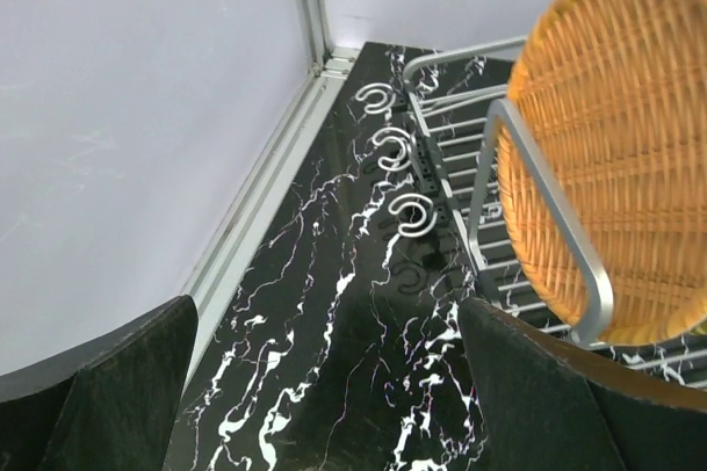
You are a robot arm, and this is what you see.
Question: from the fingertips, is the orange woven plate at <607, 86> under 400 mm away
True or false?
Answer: True.

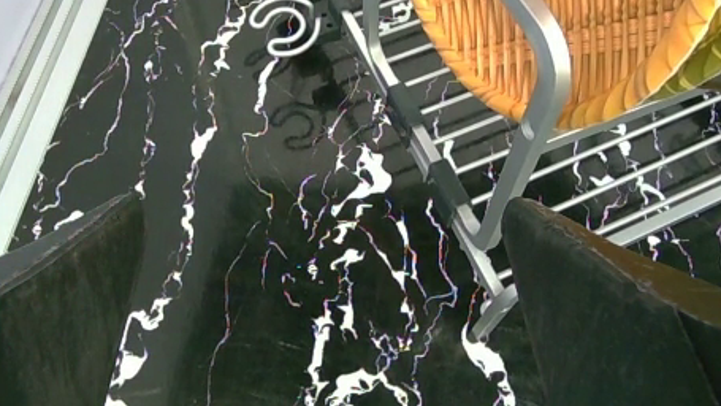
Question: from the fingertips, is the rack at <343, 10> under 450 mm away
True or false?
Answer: True.

